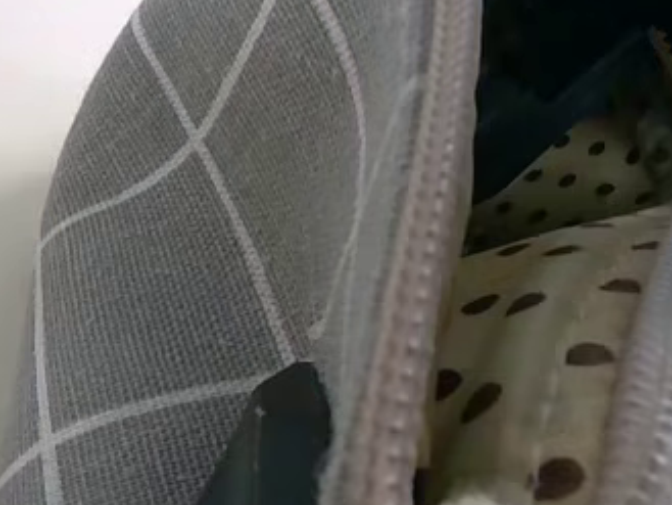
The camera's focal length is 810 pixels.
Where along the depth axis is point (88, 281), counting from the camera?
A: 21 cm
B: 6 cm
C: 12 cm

C

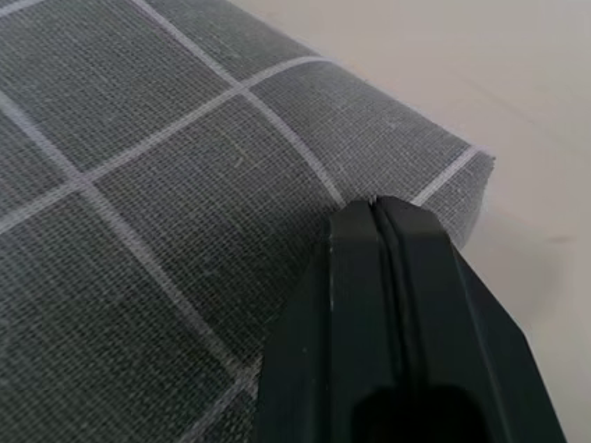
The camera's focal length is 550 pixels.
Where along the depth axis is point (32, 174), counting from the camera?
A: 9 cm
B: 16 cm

A

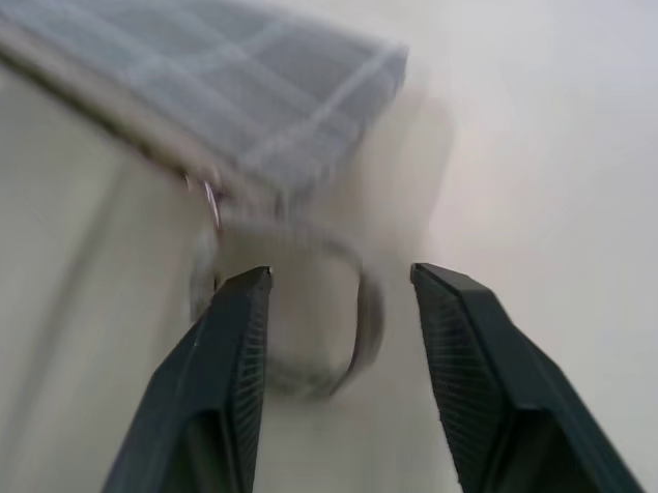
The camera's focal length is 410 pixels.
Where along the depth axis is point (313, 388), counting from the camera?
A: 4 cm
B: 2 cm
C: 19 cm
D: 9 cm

D

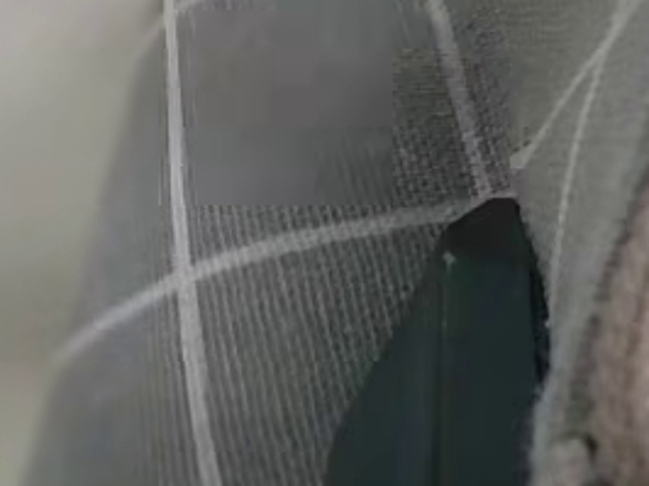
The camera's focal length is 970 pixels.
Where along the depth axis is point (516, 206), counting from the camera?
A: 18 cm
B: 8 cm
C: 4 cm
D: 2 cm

B

